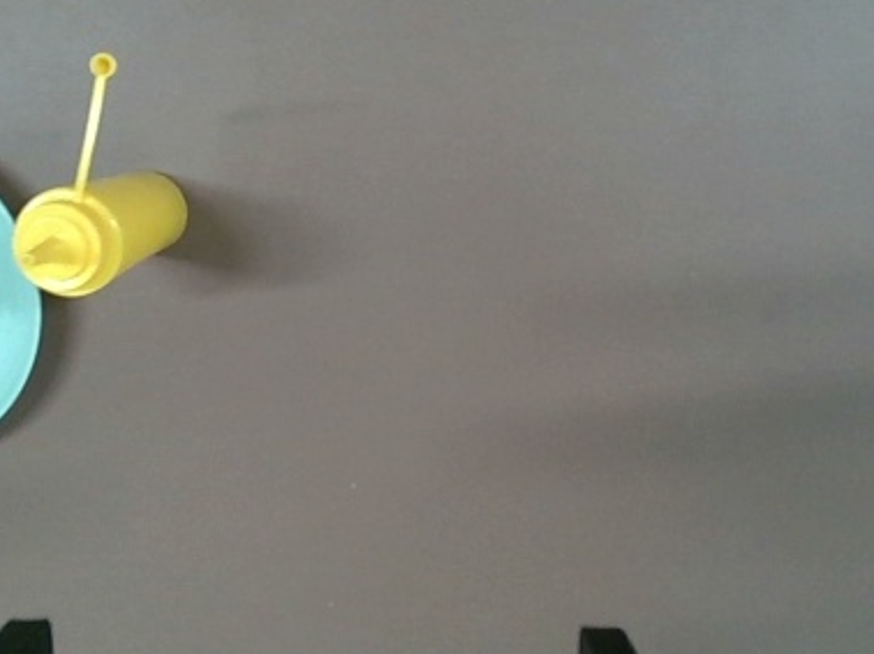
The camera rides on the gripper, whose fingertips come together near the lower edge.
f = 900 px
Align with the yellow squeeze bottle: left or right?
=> Left
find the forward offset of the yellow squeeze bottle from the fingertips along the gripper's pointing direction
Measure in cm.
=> 22.8 cm
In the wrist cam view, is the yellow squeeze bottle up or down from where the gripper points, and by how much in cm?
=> 7.0 cm up
